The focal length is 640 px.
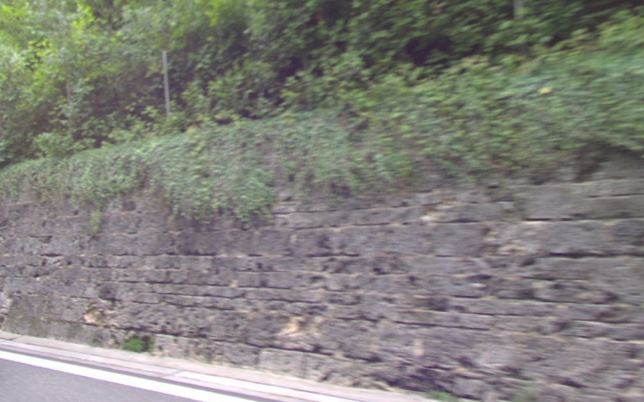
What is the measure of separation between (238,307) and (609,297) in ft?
12.5

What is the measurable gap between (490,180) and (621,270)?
1347 millimetres

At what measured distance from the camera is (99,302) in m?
8.68

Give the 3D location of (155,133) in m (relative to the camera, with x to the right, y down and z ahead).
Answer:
(-2.72, -1.08, 10.22)

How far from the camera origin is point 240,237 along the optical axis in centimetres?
760

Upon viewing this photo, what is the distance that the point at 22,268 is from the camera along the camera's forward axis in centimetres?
1020

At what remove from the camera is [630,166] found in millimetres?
5463

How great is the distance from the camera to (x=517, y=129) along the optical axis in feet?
20.2

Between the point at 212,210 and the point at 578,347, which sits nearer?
the point at 578,347

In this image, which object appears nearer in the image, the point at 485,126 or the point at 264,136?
the point at 485,126

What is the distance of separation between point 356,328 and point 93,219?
502 cm

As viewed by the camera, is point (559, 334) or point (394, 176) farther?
point (394, 176)

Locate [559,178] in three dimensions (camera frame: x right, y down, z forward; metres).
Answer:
(2.01, -0.17, 5.77)

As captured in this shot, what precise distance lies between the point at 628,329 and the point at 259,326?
3.60 m

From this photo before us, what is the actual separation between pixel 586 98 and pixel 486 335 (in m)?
2.15

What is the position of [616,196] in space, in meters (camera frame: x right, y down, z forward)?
(2.33, -0.03, 5.44)

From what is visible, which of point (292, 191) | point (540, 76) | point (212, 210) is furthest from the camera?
point (212, 210)

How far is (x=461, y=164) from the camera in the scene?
20.6ft

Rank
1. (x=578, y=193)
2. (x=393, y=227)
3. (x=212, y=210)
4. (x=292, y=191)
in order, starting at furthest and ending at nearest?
(x=212, y=210) → (x=292, y=191) → (x=393, y=227) → (x=578, y=193)

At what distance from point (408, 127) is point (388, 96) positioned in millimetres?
550

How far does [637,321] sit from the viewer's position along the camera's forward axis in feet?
16.9

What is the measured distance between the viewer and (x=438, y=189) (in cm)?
640

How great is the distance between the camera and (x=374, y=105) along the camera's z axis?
709 centimetres
